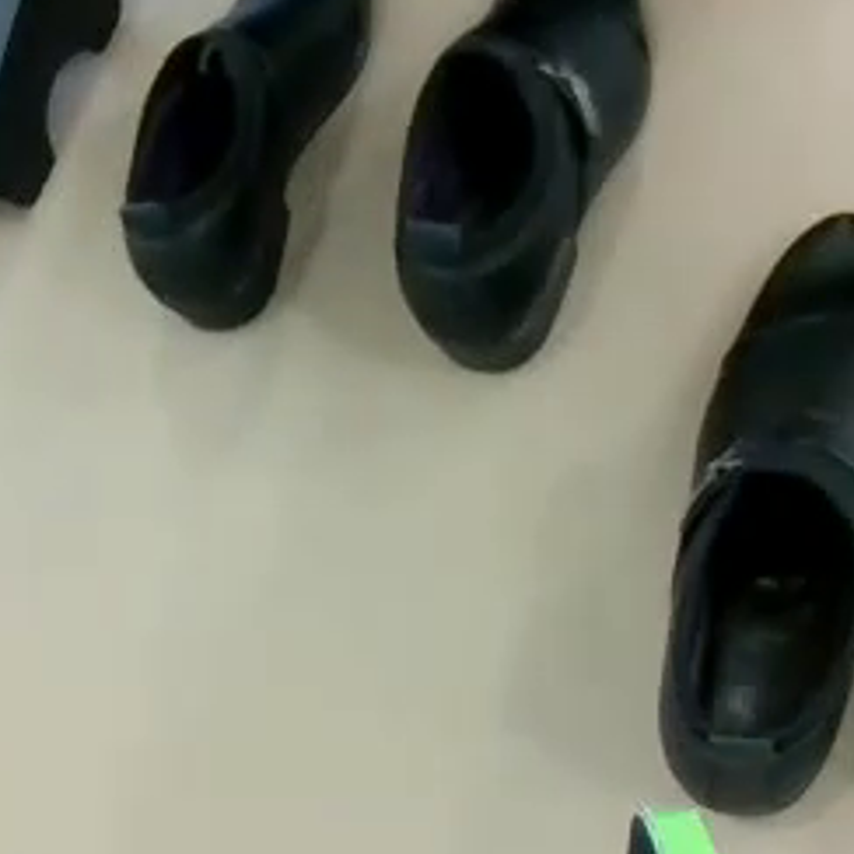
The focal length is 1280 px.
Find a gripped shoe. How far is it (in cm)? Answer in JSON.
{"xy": [246, 92], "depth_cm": 60.7}
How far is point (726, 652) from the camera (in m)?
0.495
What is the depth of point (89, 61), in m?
0.788
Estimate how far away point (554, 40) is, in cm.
57.9
